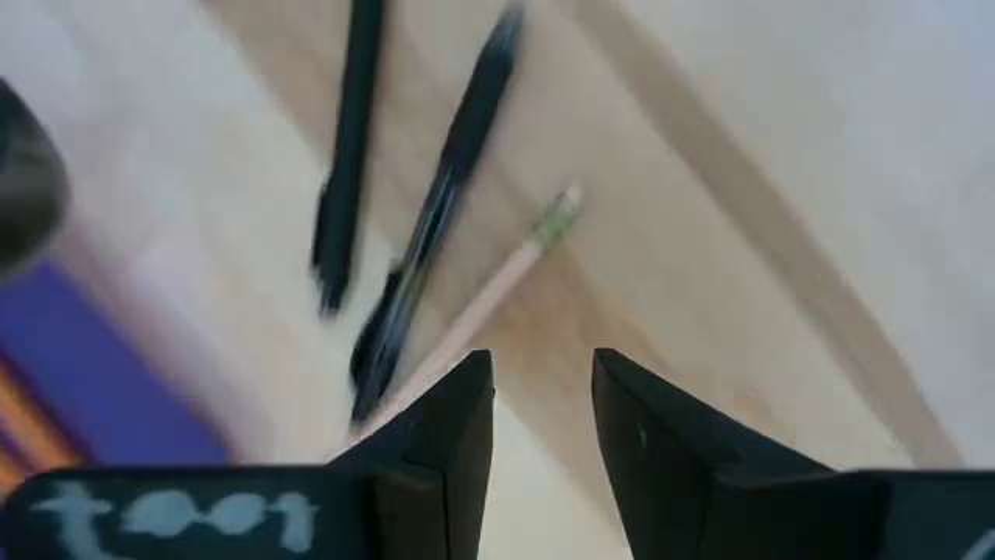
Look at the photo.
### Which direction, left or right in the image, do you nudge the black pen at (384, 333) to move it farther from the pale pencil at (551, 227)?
Left.

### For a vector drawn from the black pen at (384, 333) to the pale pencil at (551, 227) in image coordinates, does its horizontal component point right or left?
Right.

